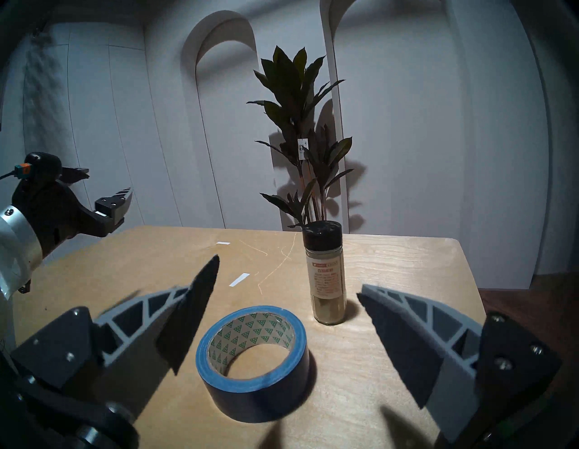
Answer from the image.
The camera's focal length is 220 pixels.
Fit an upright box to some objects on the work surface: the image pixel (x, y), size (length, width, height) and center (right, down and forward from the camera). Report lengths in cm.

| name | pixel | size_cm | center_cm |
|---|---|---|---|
| blue tape roll | [270, 396] | [9.5, 9.1, 4.7] | [-2.8, 12.7, 19.1] |

